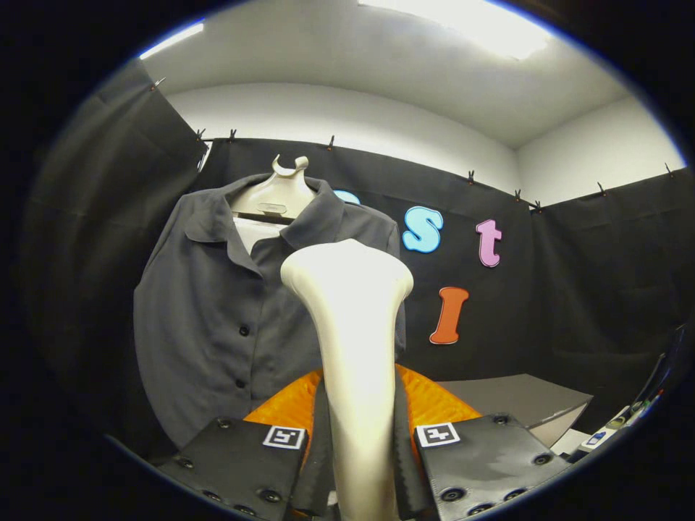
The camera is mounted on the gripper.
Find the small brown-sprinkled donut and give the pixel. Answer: I can't tell, because I don't see any small brown-sprinkled donut.
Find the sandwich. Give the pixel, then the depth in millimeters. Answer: I don't see the sandwich anywhere in the frame.
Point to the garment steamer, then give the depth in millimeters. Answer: (351, 318), 117 millimetres
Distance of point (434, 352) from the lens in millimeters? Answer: ~965 millimetres
